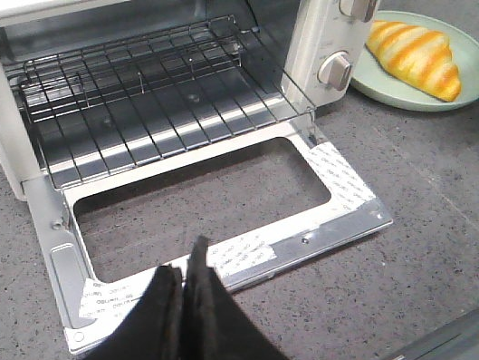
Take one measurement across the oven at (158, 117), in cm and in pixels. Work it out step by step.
Physical size ≈ 35.4 cm
Endpoints: (6, 176), (365, 38)
Apparent size = √((365 - 6)² + (176 - 38)²) = 385 px
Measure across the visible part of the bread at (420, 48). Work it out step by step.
Physical size ≈ 6.7 cm
Endpoints: (405, 81), (429, 30)
Apparent size = √((429 - 405)² + (81 - 30)²) = 56 px
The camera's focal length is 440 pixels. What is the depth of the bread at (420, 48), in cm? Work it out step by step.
Depth = focal length × physical size / apparent size = 440 × 6.7 / 56 = 52.6 cm
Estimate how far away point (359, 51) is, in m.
0.444
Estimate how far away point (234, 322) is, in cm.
8.9
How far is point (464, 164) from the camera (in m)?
0.476
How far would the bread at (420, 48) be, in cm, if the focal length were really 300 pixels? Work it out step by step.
Depth = focal length × physical size / apparent size = 300 × 6.7 / 56 = 35.9 cm
